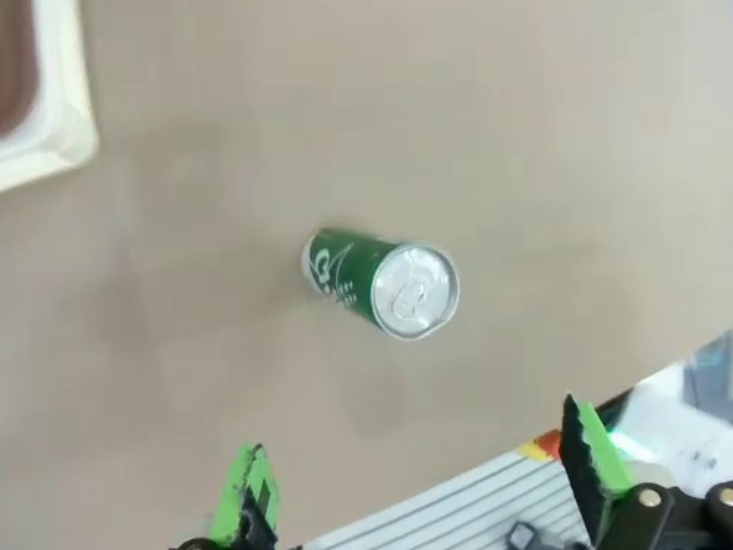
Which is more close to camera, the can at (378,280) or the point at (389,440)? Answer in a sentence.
Comparing how far the can at (378,280) and the point at (389,440) are from the camera, the nearer is the can at (378,280).
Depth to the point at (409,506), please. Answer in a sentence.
From the viewpoint of this photo, the point at (409,506) is 62.7 cm away.
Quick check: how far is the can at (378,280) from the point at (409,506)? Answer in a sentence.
Between the can at (378,280) and the point at (409,506), the distance is 46.4 cm.
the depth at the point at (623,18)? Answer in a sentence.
The camera sees the point at (623,18) at a depth of 48.2 cm.
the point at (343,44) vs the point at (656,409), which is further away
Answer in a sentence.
From the camera's viewpoint, the farther of the point at (343,44) and the point at (656,409) is the point at (656,409).
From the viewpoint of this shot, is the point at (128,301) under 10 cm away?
no
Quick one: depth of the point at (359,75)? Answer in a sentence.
In camera coordinates, the point at (359,75) has a depth of 38.4 cm.
